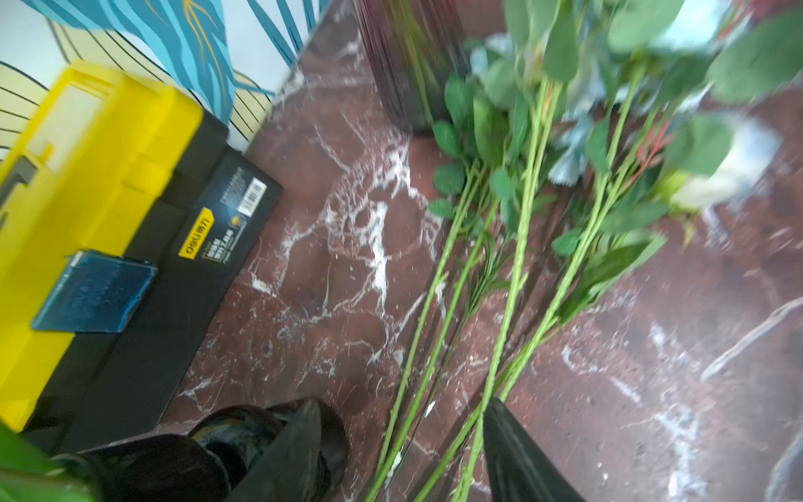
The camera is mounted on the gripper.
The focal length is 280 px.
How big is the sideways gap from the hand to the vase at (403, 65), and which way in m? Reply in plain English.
Measured left/right from the fingertips, the vase at (403, 65) sits 0.003 metres to the right.

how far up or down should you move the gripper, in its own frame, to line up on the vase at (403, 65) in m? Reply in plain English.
In the gripper frame, the vertical correction needed to align with the vase at (403, 65) is 0.113 metres up.

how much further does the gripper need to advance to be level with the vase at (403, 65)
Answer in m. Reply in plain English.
The forward distance from the fingertips along the tool axis to the vase at (403, 65) is 0.237 metres.

